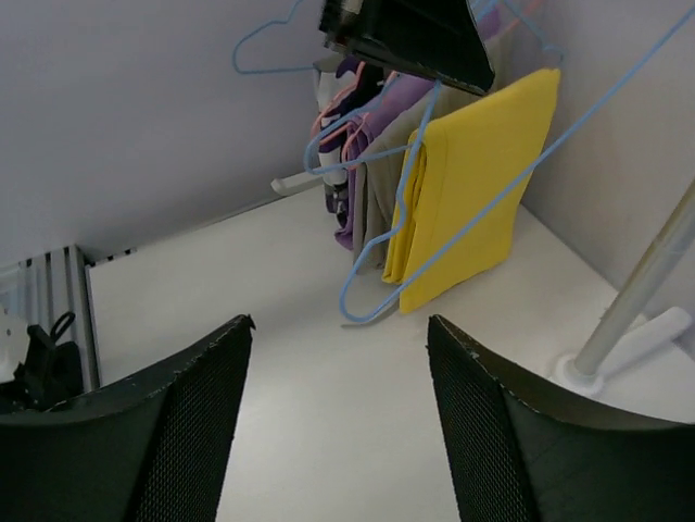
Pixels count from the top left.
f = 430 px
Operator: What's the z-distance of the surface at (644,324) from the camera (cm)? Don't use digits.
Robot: Fifty-five centimetres
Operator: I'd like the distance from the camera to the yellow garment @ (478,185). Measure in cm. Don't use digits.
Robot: Forty-nine centimetres
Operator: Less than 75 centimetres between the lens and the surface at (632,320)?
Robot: Yes
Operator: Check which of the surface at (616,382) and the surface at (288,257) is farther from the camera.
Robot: The surface at (288,257)
